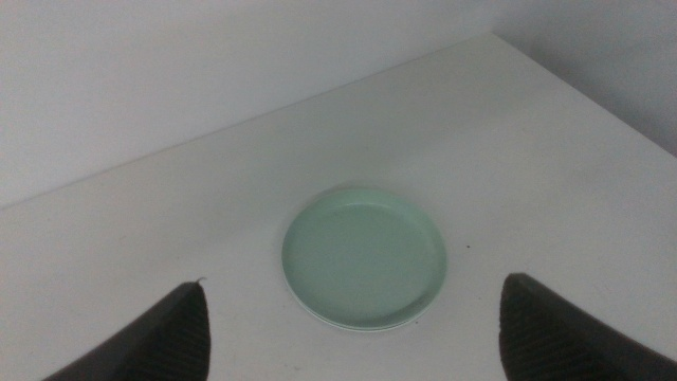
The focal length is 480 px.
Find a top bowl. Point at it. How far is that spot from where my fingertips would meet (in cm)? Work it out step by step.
Where the fingertips would meet: at (358, 308), depth: about 11.9 cm
Top bowl: at (365, 257), depth: about 56.3 cm
Ahead = object depth - fingertip depth = 56.3 - 11.9 = 44.4 cm
Right of the fingertips: about 2.2 cm
Down from the fingertips: about 4.8 cm
Distance = sqrt(ahead^2 + right^2 + down^2) = sqrt(44.4^2 + 2.2^2 + 4.8^2) = 44.7 cm
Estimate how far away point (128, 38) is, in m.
0.54
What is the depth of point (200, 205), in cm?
60.8
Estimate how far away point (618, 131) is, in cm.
71.2
